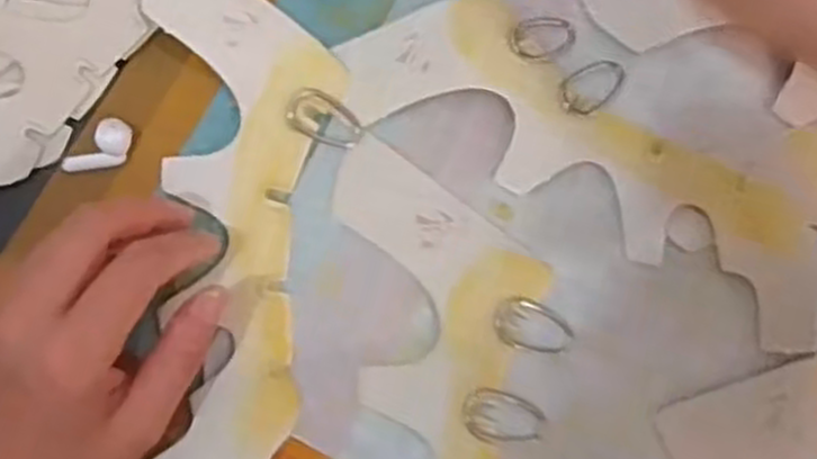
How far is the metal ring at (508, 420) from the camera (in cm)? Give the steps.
Edge pixels: (462, 417), (544, 417)
Actual size ≈ 3.3 cm
Size in pixels = 544 - 462 = 82 px
Focal length ≈ 900 px
Distance = focal length · actual size / size in pixels = 900 · 3.3 / 82 = 36.2 cm
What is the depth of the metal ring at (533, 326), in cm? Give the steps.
Edge pixels: (495, 314), (572, 342)
Actual size ≈ 3.3 cm
Size in pixels = √((572 - 495)² + (342 - 314)²) = 82 px
Distance = focal length · actual size / size in pixels = 900 · 3.3 / 82 = 36.2 cm
